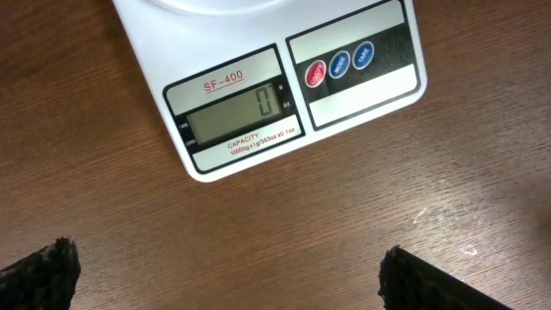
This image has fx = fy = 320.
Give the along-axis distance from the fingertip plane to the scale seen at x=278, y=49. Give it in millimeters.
114 millimeters.
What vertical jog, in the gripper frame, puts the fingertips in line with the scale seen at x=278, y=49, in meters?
Up 0.043 meters.
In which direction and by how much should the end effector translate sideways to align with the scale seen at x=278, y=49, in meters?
Right 0.024 meters.
